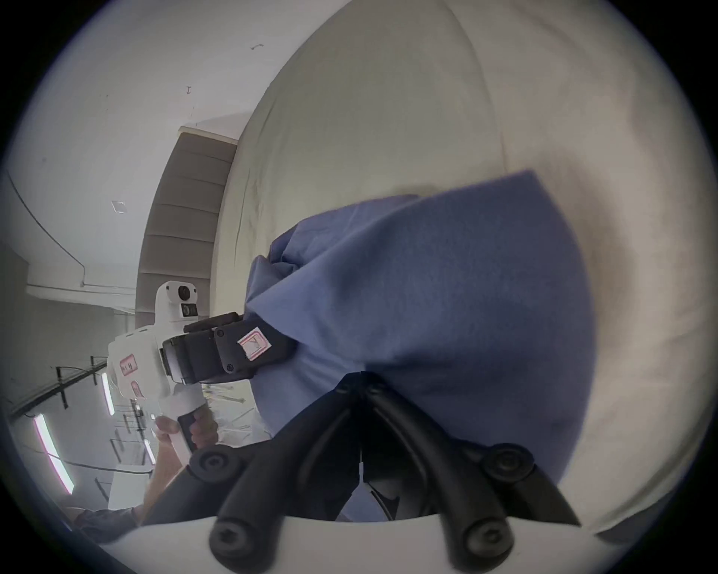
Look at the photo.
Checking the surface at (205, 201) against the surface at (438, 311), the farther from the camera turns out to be the surface at (205, 201).
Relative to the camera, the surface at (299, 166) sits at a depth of 21.8cm.
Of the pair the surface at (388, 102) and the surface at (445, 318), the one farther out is the surface at (388, 102).
